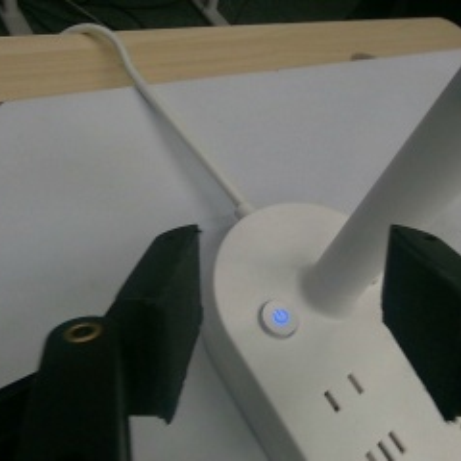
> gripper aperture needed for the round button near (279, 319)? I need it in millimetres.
16 mm
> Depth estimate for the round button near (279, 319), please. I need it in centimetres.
16.4 cm
